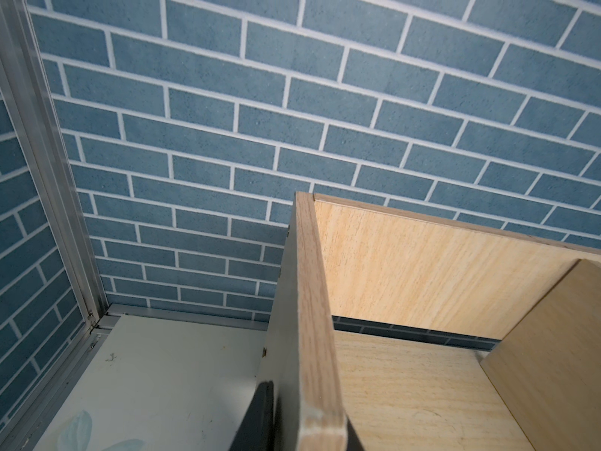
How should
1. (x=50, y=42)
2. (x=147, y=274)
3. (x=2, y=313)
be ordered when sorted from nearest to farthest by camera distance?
1. (x=50, y=42)
2. (x=2, y=313)
3. (x=147, y=274)

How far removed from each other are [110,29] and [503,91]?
49.3 centimetres

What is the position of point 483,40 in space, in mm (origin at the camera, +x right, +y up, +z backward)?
(221, 208, -314)

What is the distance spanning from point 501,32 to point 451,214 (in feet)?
0.757

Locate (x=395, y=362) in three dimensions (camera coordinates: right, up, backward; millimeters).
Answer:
(81, -110, -213)

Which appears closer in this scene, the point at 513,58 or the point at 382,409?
the point at 382,409

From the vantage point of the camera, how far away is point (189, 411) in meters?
0.365

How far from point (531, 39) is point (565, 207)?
27.2 cm

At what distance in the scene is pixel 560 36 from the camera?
31.3cm

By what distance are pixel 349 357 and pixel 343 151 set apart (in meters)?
0.265

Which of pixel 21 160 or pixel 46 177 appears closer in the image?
pixel 21 160

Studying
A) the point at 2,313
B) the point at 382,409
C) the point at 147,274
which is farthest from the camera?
the point at 147,274

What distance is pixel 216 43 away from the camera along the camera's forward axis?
1.014ft

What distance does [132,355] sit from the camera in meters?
0.420

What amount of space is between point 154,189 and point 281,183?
200 millimetres

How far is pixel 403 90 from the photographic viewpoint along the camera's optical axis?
1.111 ft

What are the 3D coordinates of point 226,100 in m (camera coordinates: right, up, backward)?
(-0.099, 0.154, -0.340)

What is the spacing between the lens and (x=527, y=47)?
12.54 inches

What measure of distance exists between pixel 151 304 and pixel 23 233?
237 mm

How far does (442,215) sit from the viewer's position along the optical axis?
0.429 meters

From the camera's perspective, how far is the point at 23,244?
34.3 centimetres

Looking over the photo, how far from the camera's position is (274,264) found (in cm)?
47.3
